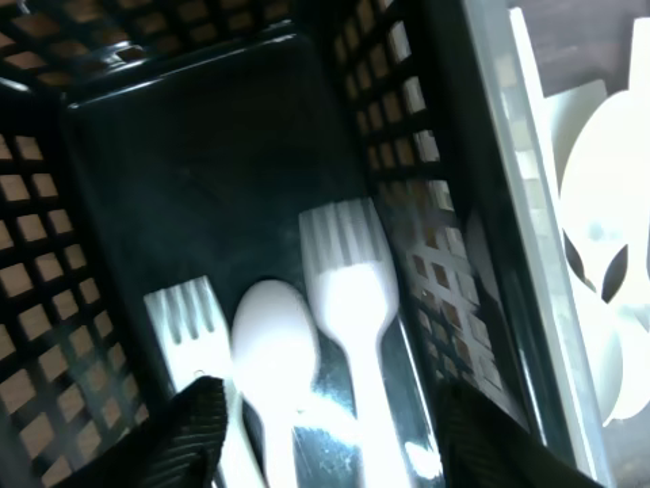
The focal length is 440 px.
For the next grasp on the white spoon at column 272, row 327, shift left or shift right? Left
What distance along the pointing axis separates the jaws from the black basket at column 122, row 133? 8.9 cm
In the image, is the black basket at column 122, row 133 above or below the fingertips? Above
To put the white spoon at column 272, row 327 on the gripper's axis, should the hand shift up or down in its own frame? Down
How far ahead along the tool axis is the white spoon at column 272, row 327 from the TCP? 6.2 cm
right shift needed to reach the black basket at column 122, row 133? Nope
